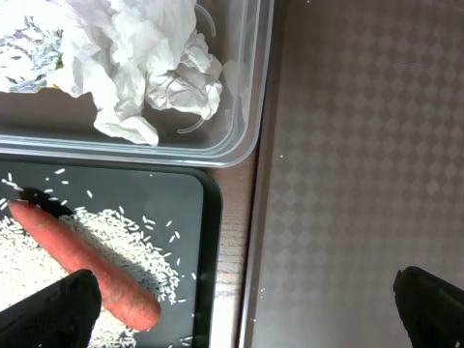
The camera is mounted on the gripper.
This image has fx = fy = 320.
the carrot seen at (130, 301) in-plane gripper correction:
Left: 8.2 cm; down: 10.9 cm.
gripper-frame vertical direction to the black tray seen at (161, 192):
Down.
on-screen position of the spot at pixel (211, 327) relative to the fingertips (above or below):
Below.
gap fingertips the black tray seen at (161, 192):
16.6 cm.
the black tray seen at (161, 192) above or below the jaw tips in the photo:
Above.
